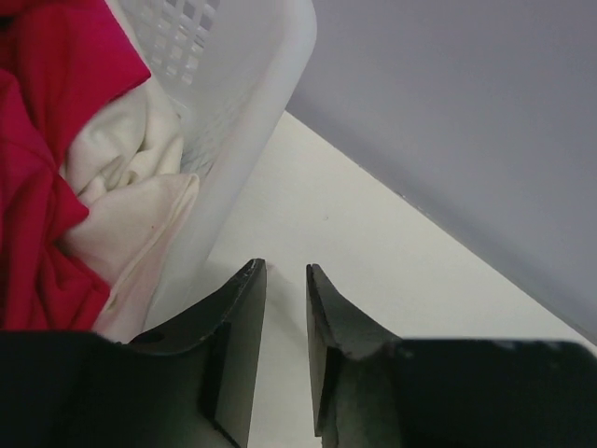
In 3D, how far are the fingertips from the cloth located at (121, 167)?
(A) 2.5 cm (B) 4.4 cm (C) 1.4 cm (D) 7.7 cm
D
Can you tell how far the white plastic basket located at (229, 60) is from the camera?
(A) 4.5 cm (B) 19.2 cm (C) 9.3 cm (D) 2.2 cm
B
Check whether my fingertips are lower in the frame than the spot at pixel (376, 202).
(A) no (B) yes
B
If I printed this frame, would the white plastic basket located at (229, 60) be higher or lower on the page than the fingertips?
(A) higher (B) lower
A
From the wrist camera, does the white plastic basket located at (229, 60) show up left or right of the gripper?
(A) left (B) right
A
